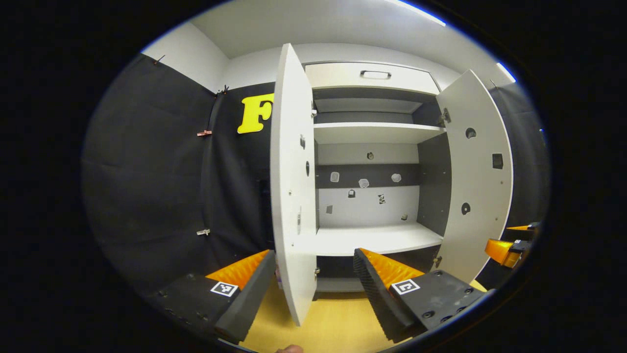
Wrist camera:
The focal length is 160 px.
- white double-door shoe cabinet (x, y): (x=372, y=196)
